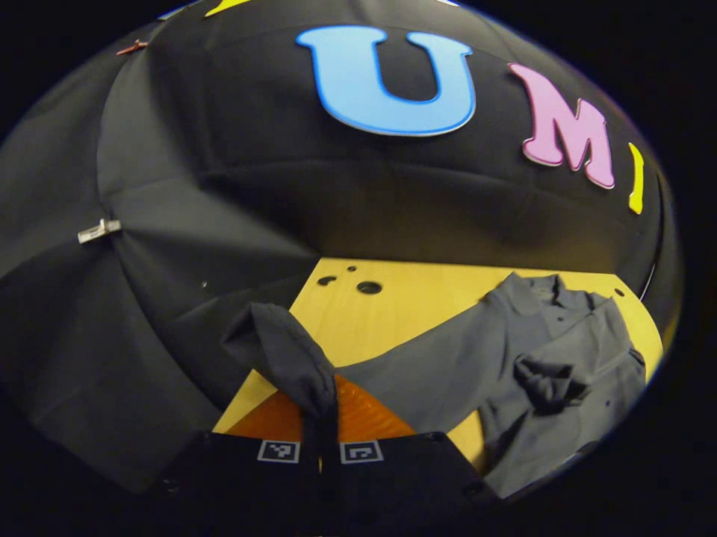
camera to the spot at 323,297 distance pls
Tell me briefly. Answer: 46.4 centimeters.
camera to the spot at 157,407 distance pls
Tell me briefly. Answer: 32.0 centimeters.
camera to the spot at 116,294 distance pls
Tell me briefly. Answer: 29.3 centimeters.
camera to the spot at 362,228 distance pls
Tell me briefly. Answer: 52.1 centimeters.
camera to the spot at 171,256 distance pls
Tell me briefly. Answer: 40.4 centimeters.
